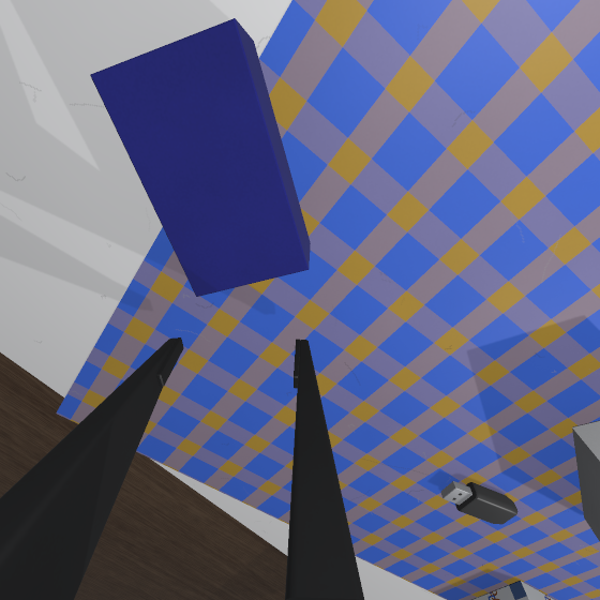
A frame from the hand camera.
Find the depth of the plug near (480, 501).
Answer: About 190 millimeters
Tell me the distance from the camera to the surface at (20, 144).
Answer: About 121 millimeters
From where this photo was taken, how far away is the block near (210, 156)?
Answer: About 94 millimeters
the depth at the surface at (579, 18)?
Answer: About 98 millimeters
